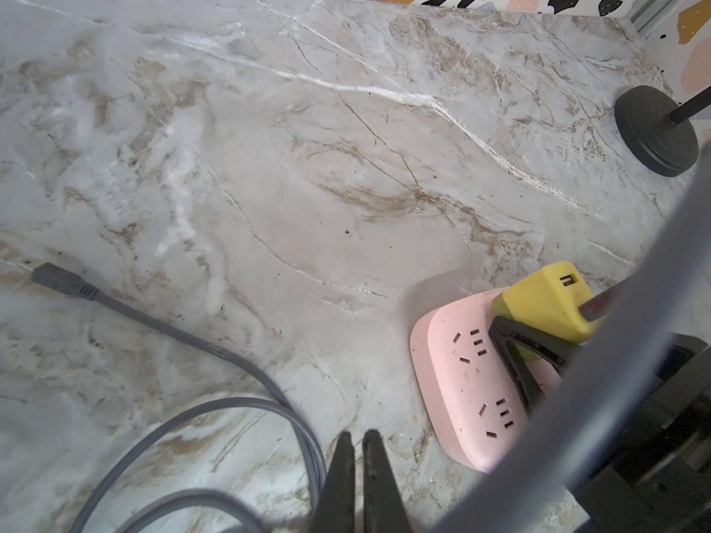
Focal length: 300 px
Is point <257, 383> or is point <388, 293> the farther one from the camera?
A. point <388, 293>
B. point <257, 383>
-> A
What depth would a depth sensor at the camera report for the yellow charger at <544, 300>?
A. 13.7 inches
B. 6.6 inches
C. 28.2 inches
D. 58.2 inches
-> B
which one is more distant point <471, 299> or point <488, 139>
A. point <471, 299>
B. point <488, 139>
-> B
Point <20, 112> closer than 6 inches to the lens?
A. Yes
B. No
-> B
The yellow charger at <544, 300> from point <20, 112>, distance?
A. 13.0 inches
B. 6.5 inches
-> A
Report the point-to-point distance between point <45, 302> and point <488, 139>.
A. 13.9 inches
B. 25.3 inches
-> A
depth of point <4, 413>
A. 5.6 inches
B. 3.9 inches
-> A
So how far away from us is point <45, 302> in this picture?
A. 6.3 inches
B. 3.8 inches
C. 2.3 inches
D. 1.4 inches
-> A
